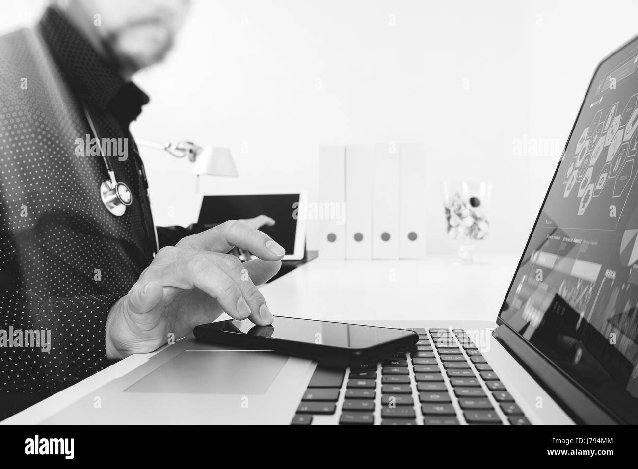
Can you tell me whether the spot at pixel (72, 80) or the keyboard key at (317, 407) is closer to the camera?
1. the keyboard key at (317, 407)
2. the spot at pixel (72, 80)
1. the keyboard key at (317, 407)
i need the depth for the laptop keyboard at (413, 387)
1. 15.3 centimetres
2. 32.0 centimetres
2. 32.0 centimetres
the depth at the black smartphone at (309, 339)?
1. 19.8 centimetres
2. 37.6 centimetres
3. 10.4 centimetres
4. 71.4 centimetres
2. 37.6 centimetres
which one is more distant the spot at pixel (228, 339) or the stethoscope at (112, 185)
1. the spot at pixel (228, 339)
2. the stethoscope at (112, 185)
2. the stethoscope at (112, 185)
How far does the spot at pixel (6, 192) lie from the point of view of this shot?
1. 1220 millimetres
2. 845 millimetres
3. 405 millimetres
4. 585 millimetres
4. 585 millimetres
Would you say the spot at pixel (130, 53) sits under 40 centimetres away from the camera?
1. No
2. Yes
1. No
